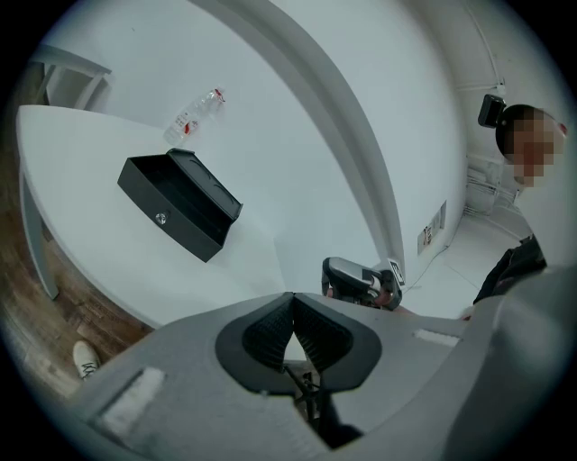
Q1. Is the gap between the camera and the surface at column 312, row 229 smaller than 0.4 m? (yes/no)
A1. No

Q2. How far is the surface at column 165, row 249 from me, looking through this camera? Use m.
A2. 0.180 m

Q3. Tell me the distance from the viewpoint to the surface at column 341, row 186. Use m.
A3. 0.714 m

Q4. For this image, determine the depth of the surface at column 268, row 213. Use m.
A4. 0.693 m

Q5. Relative to the camera, is the surface at column 333, row 186 farther off than the surface at column 413, row 223? (yes/no)
A5. No

